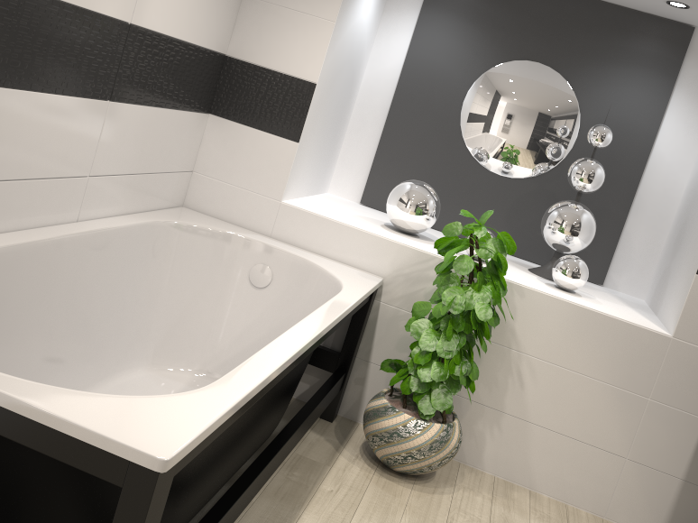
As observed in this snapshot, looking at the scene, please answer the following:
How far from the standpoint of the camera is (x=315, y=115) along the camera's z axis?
368cm

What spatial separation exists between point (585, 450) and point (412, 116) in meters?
1.90

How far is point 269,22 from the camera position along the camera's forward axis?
11.6 feet

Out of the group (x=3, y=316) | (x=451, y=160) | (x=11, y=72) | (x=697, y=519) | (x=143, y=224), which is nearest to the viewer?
(x=11, y=72)

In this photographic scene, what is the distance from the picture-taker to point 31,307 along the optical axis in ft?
8.47

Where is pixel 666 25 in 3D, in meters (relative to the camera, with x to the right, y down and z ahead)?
(1.60, -1.19, 3.93)

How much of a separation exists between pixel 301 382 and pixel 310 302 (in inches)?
20.0

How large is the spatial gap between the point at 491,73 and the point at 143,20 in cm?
199

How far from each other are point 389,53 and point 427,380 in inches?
76.8

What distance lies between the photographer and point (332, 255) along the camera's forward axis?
143 inches

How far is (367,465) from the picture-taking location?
3302 millimetres

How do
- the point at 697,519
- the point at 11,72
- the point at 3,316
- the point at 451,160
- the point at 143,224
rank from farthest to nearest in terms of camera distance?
the point at 451,160
the point at 697,519
the point at 143,224
the point at 3,316
the point at 11,72

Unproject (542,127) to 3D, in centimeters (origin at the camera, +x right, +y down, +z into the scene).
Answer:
(100, -69, 408)

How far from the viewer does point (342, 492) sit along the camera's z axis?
302cm

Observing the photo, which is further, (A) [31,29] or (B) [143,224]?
(B) [143,224]

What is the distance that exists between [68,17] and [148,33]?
508mm

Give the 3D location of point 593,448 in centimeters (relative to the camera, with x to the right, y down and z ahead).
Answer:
(105, 80, 347)

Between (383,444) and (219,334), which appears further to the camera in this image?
(219,334)

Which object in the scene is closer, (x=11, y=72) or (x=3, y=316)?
(x=11, y=72)

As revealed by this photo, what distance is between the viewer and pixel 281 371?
2137mm

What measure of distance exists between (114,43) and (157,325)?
4.13 feet

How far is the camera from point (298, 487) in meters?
2.96

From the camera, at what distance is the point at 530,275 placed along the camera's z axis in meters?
3.78
